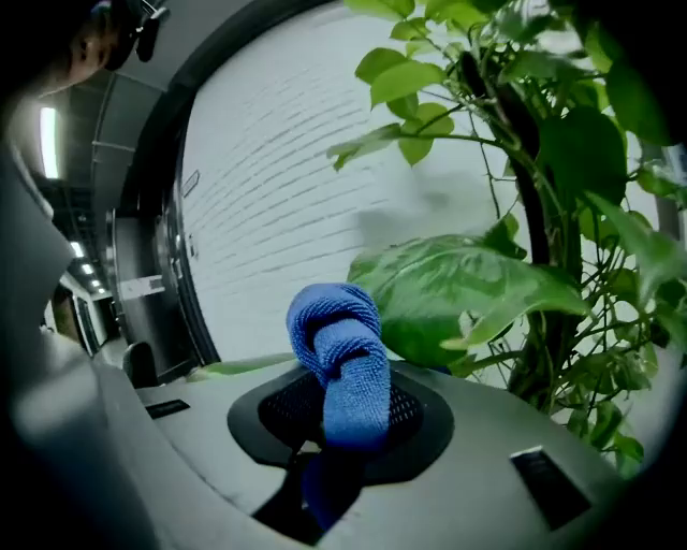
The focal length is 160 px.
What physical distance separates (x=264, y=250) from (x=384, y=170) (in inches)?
23.57

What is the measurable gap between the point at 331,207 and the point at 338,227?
0.261 feet

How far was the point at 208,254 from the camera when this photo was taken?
839 mm

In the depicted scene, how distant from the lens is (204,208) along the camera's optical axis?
0.800 metres

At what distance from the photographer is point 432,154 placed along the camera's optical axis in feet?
1.440

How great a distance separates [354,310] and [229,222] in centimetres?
95.8

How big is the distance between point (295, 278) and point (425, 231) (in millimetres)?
528

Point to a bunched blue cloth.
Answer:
(338,345)

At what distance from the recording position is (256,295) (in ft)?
2.484

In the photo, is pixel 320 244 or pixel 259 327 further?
pixel 259 327

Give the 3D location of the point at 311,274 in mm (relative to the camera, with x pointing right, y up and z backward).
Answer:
(-132, 2, -640)

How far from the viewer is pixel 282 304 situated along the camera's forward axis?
711 millimetres

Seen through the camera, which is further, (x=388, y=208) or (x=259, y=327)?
(x=259, y=327)

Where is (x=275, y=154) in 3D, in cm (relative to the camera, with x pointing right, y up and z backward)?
(-31.5, 54.9, -60.4)

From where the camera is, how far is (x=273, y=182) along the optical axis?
0.627m

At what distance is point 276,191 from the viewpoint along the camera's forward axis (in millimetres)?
629

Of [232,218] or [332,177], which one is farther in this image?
[232,218]

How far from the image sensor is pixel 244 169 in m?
0.664
